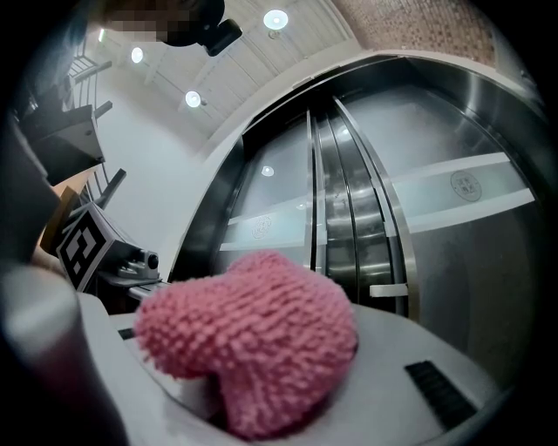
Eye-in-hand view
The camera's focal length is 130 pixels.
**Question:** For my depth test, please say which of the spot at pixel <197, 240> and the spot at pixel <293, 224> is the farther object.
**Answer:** spot at pixel <197, 240>

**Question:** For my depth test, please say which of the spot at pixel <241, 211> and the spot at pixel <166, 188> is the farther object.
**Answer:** spot at pixel <166, 188>

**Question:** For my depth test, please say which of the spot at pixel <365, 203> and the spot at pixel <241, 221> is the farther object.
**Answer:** spot at pixel <241, 221>

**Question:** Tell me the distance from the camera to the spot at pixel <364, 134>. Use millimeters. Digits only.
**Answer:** 429

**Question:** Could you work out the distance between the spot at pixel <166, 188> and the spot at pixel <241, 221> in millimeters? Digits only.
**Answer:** 3521

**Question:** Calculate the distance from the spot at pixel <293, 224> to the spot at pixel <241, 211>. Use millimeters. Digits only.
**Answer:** 465

